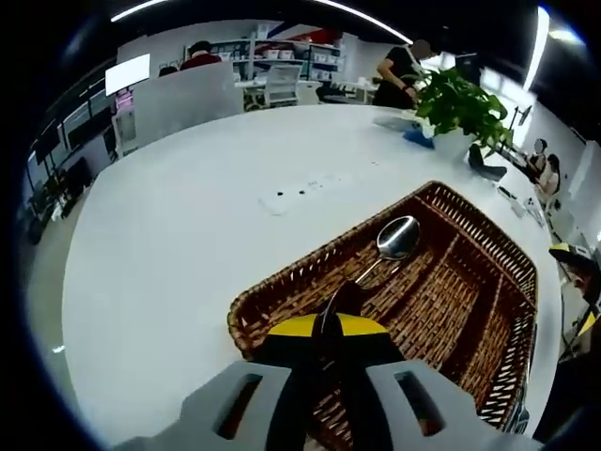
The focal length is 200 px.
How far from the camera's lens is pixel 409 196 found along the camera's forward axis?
0.230m

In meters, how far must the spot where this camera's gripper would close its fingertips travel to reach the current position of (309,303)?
0.049

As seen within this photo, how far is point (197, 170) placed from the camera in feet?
1.068

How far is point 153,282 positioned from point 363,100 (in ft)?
14.473

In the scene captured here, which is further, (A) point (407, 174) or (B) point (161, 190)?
(A) point (407, 174)

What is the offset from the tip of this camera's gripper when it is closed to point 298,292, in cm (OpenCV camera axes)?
(-1.7, 0.5, 5.0)

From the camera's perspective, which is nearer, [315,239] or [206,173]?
[315,239]

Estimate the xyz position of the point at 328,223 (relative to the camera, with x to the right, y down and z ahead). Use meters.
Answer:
(0.011, -0.010, 0.254)

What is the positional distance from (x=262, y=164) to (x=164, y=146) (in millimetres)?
403

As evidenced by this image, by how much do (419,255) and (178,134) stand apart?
0.755 meters

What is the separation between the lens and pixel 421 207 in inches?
9.17

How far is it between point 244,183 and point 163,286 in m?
0.201

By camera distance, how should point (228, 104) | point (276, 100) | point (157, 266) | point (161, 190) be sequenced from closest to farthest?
point (157, 266) < point (161, 190) < point (228, 104) < point (276, 100)

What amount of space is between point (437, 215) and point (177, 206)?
372 mm

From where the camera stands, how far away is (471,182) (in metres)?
0.437

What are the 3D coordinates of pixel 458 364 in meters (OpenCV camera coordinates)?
(0.140, 0.133, 0.128)

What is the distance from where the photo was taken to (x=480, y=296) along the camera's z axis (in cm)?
18.1

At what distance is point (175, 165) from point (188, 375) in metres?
0.413

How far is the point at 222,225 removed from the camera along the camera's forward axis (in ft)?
0.765

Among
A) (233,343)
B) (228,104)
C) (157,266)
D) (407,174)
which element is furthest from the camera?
(228,104)

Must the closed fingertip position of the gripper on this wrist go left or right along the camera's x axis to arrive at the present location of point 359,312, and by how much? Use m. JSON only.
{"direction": "right", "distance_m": 0.038}

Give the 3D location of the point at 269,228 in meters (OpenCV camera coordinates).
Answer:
(-0.060, -0.003, 0.237)

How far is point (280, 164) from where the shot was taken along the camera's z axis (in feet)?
1.148

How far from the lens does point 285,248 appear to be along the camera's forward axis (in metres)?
0.220

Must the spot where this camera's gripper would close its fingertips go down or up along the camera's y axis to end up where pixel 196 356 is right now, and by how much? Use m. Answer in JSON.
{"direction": "down", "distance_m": 0.061}

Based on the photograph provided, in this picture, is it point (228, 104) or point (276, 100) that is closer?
point (228, 104)

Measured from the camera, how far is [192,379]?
109mm
